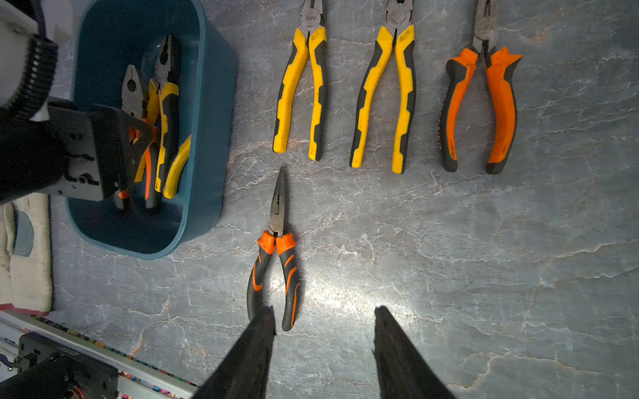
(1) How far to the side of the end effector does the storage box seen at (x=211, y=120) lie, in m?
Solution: 0.111 m to the left
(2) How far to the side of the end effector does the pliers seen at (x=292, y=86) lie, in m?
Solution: 0.032 m to the left
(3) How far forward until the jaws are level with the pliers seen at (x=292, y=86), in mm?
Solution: 195 mm
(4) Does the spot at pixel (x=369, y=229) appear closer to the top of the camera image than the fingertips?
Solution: yes
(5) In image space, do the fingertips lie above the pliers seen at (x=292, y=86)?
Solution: no
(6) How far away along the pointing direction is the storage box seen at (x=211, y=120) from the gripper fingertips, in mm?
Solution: 166 mm
